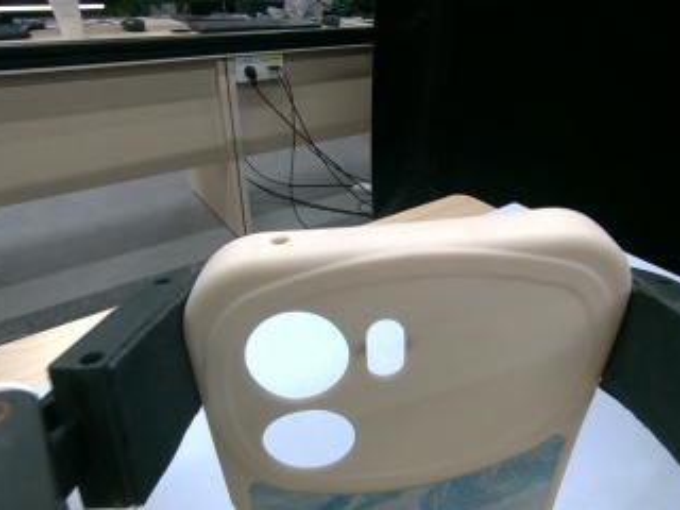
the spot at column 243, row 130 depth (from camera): 168.7 centimetres.
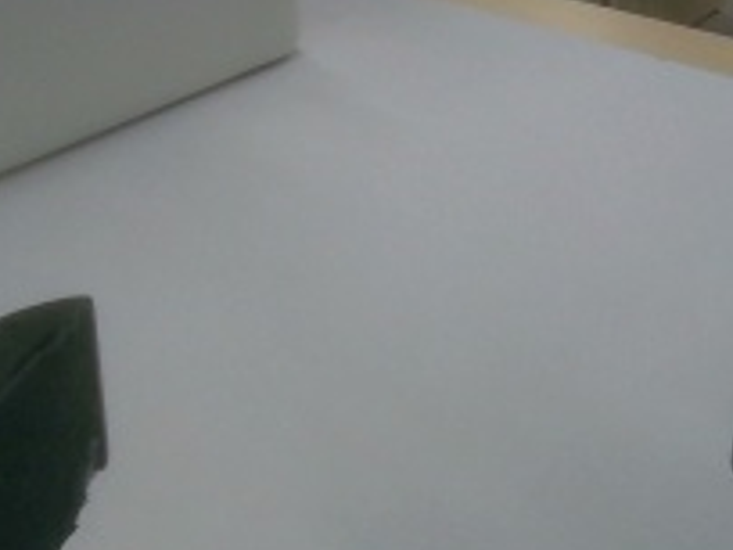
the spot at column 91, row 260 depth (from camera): 30.9 centimetres.
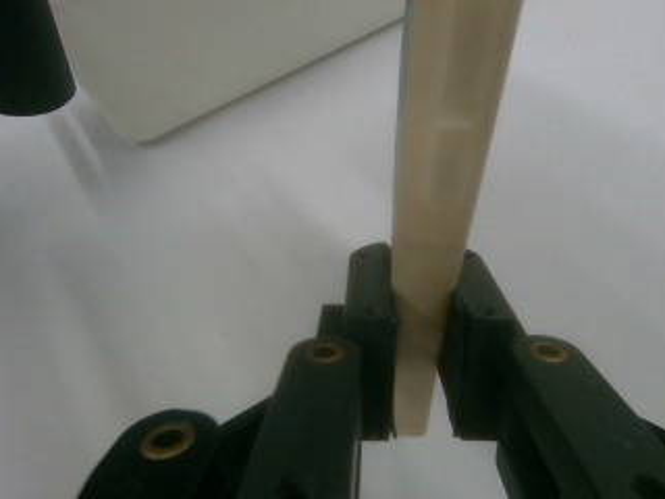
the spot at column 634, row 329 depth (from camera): 17.1 centimetres.
